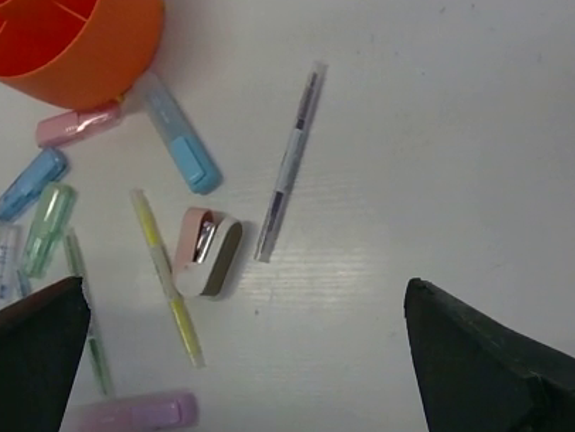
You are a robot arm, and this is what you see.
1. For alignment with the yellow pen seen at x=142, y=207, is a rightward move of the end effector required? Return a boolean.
False
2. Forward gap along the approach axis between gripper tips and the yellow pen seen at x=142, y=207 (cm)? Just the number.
21.6
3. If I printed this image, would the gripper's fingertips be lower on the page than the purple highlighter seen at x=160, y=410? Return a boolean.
False
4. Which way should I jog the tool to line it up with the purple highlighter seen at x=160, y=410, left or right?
left
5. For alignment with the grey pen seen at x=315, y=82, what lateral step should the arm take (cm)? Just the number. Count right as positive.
+4.0
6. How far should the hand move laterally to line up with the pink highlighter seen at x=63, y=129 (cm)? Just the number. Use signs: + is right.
-17.3
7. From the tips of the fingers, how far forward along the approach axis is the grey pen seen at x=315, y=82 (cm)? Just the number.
26.4
